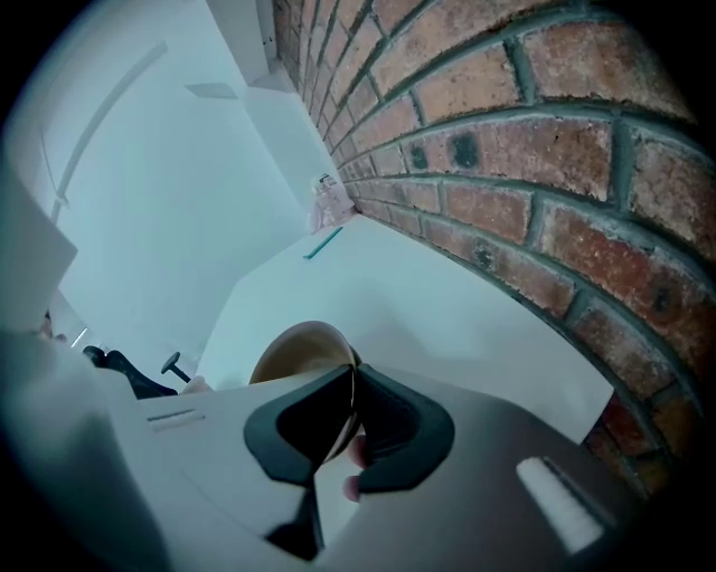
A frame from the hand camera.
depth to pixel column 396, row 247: 33 centimeters
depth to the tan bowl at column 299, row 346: 15 centimeters
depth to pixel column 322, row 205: 56 centimeters
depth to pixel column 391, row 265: 29 centimeters
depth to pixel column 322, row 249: 48 centimeters
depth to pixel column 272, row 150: 50 centimeters
